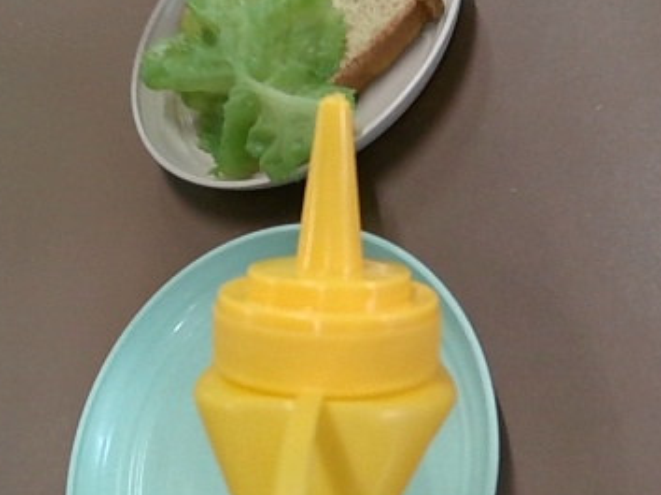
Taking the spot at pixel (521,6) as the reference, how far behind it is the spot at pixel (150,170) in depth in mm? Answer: approx. 78 mm
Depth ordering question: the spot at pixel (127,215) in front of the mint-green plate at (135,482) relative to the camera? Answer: no
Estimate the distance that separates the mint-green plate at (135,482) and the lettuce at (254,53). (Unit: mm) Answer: approx. 209 mm
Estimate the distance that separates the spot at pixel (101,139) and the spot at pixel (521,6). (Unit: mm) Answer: approx. 264 mm
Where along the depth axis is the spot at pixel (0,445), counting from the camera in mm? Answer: approx. 393 mm
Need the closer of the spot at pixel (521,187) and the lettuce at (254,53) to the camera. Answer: the spot at pixel (521,187)
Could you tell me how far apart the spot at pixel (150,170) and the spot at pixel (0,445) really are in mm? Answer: approx. 170 mm
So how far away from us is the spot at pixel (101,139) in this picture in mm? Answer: approx. 462 mm
